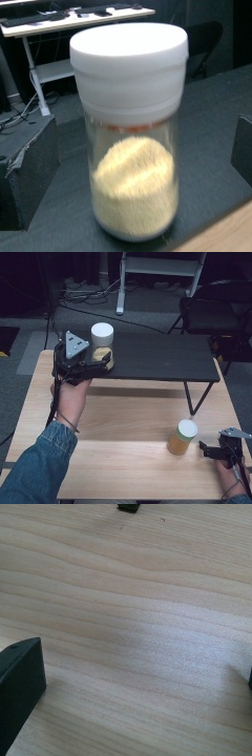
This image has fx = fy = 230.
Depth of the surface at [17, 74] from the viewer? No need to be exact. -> 2.1 metres
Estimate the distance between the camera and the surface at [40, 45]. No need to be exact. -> 2.0 metres
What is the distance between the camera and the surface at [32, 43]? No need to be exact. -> 2.0 metres
